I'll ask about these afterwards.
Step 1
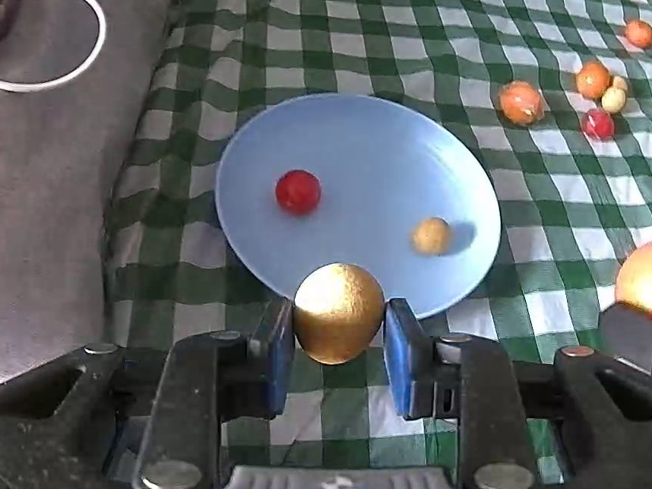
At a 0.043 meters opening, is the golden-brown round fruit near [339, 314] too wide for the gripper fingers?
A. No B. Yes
A. No

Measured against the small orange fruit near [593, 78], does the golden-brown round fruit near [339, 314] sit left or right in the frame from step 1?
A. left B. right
A. left

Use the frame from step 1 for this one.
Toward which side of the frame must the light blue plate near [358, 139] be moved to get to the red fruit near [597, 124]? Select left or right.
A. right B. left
A. right

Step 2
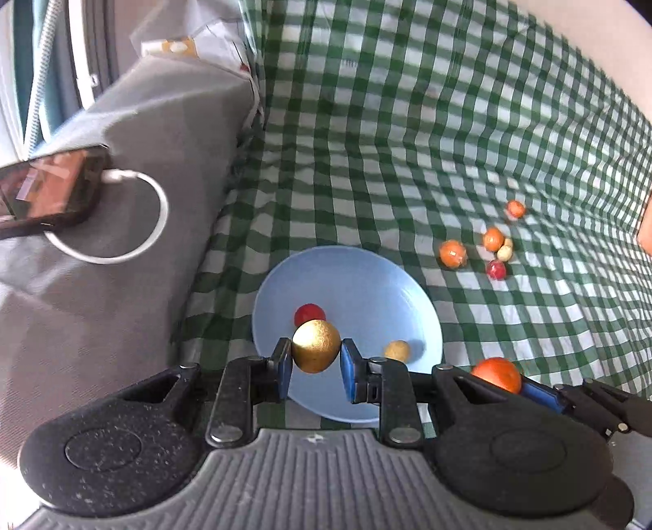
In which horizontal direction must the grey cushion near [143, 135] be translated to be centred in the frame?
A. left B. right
B. right

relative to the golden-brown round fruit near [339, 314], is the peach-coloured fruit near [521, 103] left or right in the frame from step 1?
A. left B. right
B. right

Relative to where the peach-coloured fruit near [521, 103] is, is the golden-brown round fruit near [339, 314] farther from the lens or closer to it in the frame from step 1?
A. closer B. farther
A. closer

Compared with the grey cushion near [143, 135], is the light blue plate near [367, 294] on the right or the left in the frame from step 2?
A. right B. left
A. right

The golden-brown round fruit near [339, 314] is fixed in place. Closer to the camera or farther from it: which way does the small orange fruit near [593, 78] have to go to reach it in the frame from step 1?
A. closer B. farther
A. closer

